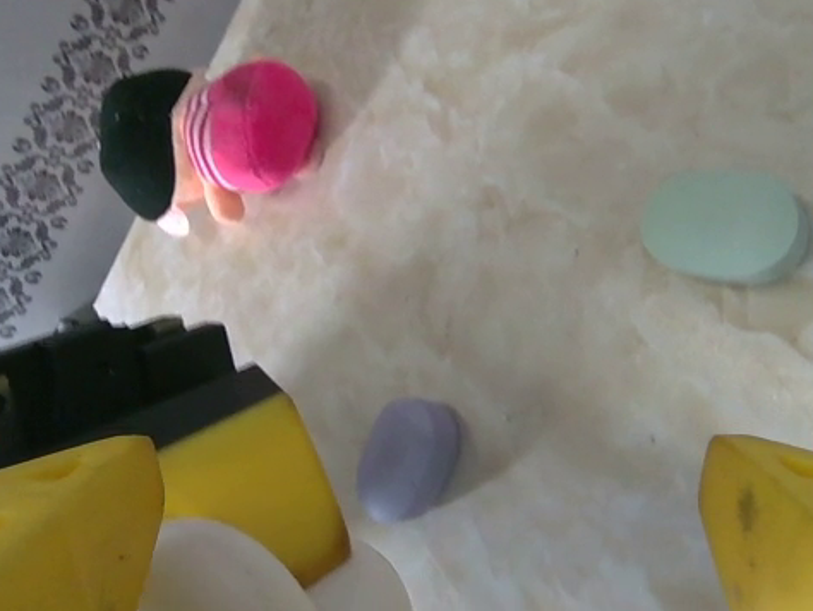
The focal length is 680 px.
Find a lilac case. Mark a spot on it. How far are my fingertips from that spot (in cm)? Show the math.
Where the fingertips would meet: pixel (432, 470), depth ≈ 9.3 cm
Lilac case: pixel (414, 447), depth ≈ 31.2 cm
Ahead = object depth - fingertip depth = 31.2 - 9.3 = 21.9 cm
Right of the fingertips ≈ -0.7 cm
Down from the fingertips ≈ 7.2 cm
Total distance = sqrt(ahead^2 + right^2 + down^2) = sqrt(21.9^2 + (-0.7)^2 + 7.2^2) = 23.1 cm
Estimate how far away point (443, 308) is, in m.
0.358
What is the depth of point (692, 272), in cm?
25.5
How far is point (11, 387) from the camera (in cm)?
15.8
